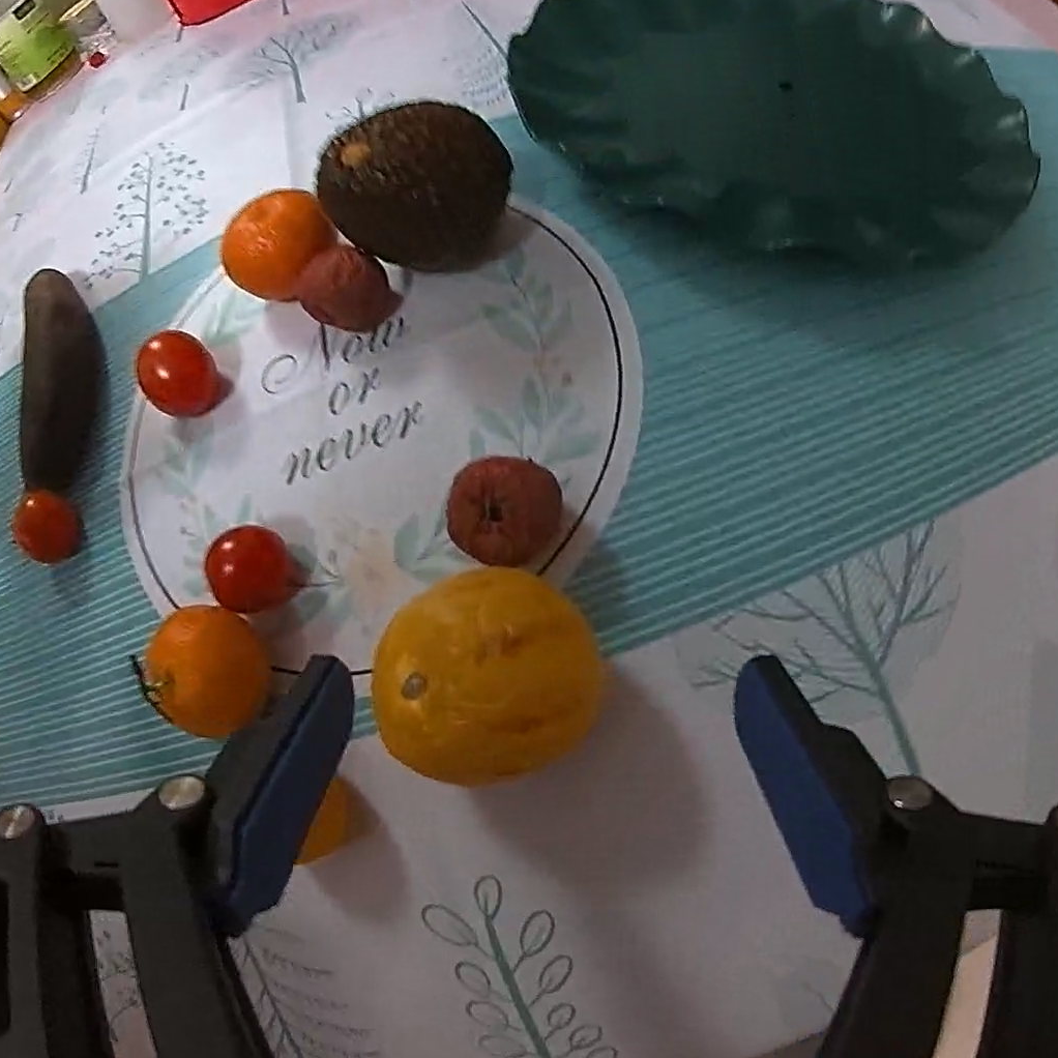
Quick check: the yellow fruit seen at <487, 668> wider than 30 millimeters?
yes
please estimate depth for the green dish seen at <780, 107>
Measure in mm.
223
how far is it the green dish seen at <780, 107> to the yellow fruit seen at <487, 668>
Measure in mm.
252
